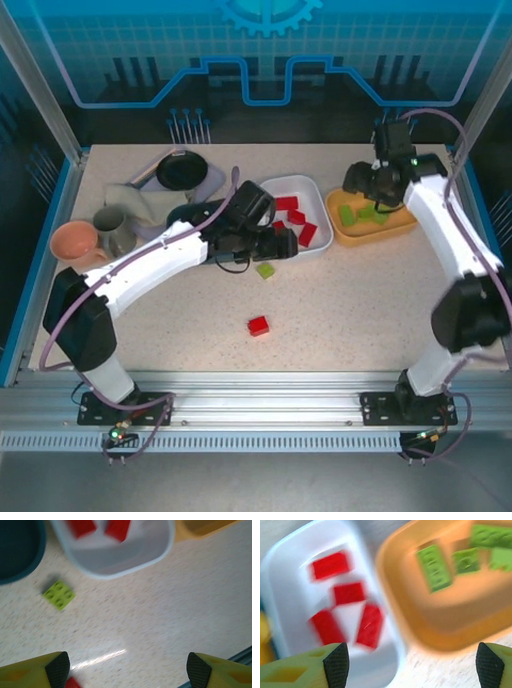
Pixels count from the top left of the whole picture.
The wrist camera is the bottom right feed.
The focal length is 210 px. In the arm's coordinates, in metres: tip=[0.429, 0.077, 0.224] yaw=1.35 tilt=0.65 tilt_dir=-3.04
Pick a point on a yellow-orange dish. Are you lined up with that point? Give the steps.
Yellow-orange dish: pixel (398, 585)
Going straight down, the gripper lands at: (447, 622)
Error right in the picture ≈ -0.064 m
Error up in the picture ≈ 0.053 m
Picture right, in the arm's axes = (cos(yaw), sin(yaw)) = (cos(1.35), sin(1.35)) = (0.219, 0.976)
Picture up, in the arm's axes = (-sin(yaw), cos(yaw)) = (-0.976, 0.219)
Move = error right × picture right + error up × picture up = -0.064 × (0.219, 0.976) + 0.053 × (-0.976, 0.219) = (-0.066, -0.051) m
Goal = tip + move = (0.429, 0.077) + (-0.066, -0.051) = (0.363, 0.026) m
Distance to move = √((-0.066)² + (-0.051)²) = 0.083 m
Lined up (within 0.02 m)? 0.083 ≥ 0.02, so no
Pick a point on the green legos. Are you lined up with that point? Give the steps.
Green legos: pixel (467, 560)
Going straight down, the gripper lands at: (447, 622)
Error right in the picture ≈ 0.031 m
Error up in the picture ≈ 0.081 m
Picture right, in the arm's axes = (cos(yaw), sin(yaw)) = (cos(1.35), sin(1.35)) = (0.219, 0.976)
Picture up, in the arm's axes = (-sin(yaw), cos(yaw)) = (-0.976, 0.219)
Move = error right × picture right + error up × picture up = 0.031 × (0.219, 0.976) + 0.081 × (-0.976, 0.219) = (-0.072, 0.048) m
Goal = tip + move = (0.429, 0.077) + (-0.072, 0.048) = (0.357, 0.125) m
Distance to move = √((-0.072)² + 0.048²) = 0.087 m
Lined up (within 0.02 m)? 0.087 ≥ 0.02, so no
